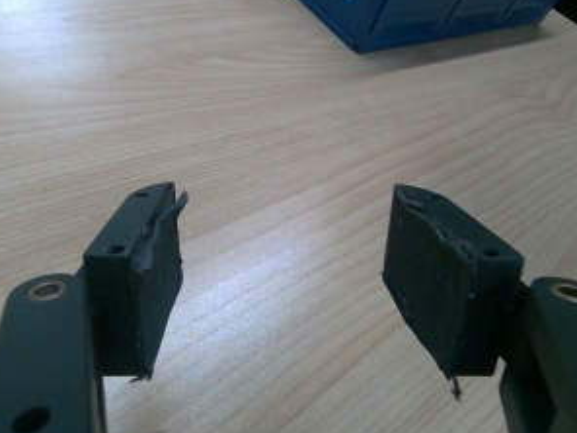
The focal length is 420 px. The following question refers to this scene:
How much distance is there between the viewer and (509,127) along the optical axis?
29.4cm

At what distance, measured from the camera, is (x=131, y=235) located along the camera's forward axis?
79 millimetres

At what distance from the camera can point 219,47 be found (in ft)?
0.839

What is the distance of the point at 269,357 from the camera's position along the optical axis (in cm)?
15.0

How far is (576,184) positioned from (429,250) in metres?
0.239

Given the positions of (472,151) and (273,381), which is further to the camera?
(472,151)

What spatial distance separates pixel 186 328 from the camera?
147mm

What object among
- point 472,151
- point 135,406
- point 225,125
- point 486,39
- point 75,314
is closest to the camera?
point 75,314

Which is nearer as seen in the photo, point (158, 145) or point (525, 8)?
point (158, 145)

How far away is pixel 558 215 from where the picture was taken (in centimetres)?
25.0

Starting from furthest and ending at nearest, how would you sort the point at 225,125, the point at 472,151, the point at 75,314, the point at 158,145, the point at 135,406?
the point at 472,151 > the point at 225,125 > the point at 158,145 > the point at 135,406 > the point at 75,314

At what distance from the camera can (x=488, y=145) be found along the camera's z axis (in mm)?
274

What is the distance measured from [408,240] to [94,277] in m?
0.068

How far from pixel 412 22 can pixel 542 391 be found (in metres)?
0.288

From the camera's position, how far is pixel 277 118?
0.231 meters

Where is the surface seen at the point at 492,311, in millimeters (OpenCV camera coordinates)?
(37, 17, 80)

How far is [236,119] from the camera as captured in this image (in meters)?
0.221

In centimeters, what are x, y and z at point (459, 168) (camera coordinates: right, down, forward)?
(9.7, -2.7, 25.1)

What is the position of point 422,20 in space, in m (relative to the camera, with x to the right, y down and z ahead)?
(0.094, -0.139, 0.308)

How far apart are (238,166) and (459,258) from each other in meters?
0.137

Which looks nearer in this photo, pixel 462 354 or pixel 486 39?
pixel 462 354

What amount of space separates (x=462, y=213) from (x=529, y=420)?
41 mm

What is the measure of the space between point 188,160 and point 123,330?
0.128m
